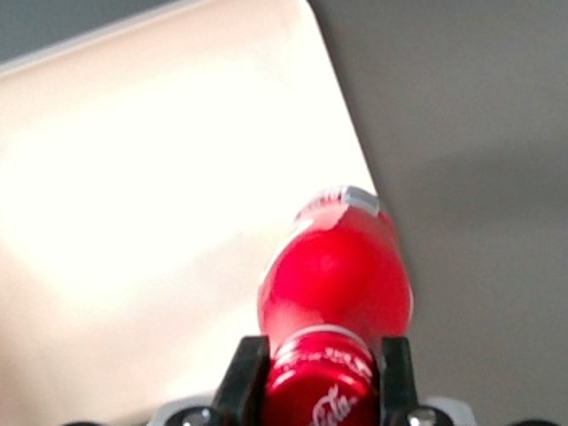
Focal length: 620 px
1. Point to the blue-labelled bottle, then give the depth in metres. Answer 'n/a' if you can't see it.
n/a
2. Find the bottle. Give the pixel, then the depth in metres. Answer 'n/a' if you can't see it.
<333, 283>, 0.173 m
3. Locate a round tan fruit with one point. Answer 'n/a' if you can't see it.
n/a
